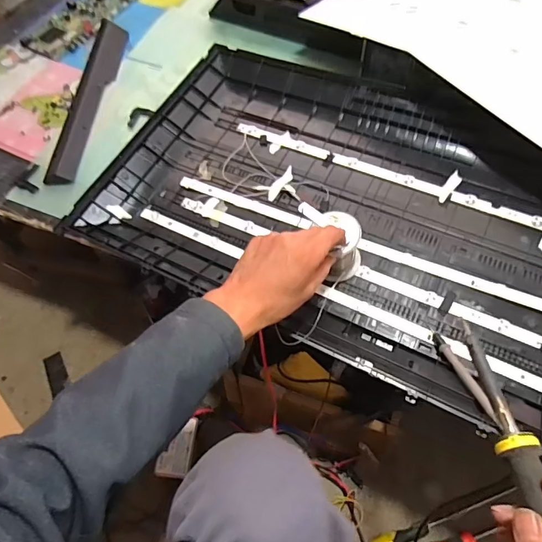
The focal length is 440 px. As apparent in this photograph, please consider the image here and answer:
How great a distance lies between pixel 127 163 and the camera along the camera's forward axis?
665 millimetres

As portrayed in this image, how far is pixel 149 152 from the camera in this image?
2.235 feet

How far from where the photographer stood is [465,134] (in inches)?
24.62

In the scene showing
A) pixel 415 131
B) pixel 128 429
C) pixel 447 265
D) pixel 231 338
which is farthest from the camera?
pixel 415 131

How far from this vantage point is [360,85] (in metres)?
0.673

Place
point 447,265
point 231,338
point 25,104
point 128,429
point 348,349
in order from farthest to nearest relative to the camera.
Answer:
point 25,104 → point 447,265 → point 348,349 → point 231,338 → point 128,429

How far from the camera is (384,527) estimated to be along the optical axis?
69.3cm

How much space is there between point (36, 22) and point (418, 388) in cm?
97.6

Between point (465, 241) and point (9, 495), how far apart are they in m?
0.539

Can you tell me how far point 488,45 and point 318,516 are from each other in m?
0.643

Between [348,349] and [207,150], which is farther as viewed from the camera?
[207,150]

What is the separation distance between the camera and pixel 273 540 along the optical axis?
0.921 ft

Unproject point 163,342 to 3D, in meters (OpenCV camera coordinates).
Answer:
(-0.093, 0.062, 0.389)

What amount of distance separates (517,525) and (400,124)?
1.768ft

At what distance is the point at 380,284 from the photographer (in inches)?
22.13

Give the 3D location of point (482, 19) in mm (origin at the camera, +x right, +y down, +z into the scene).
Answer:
(316, -375, 663)

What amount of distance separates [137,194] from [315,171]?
0.265m

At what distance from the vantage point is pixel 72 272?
882mm

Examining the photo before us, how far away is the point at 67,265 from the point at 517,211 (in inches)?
31.06

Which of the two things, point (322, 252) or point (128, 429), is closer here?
point (128, 429)

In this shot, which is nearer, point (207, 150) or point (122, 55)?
point (207, 150)

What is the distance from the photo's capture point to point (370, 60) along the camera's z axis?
72.3 centimetres

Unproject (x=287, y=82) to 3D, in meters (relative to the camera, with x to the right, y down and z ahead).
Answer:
(0.026, -0.304, 0.718)
